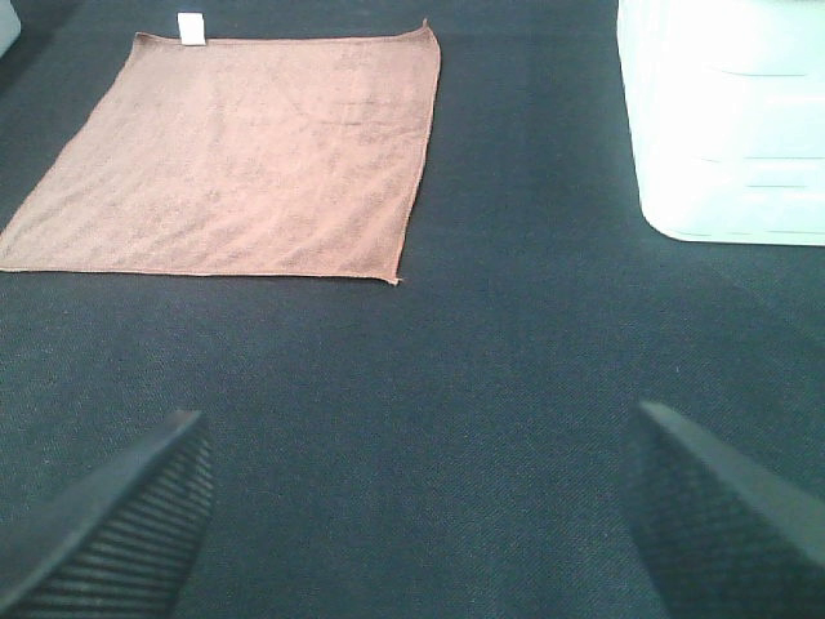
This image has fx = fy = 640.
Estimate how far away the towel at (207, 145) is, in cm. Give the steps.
Actual span ~ 32.5 cm
Endpoints: (70, 141), (425, 153)
Span in pixels = sqrt((425 - 70)**2 + (153 - 141)**2) = 355 px
Distance from the camera = focal length * actual span / span in pixels = 640 * 32.5 / 355 = 58.6 cm
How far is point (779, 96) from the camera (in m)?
0.376
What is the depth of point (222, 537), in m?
0.357
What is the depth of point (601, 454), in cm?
37.4
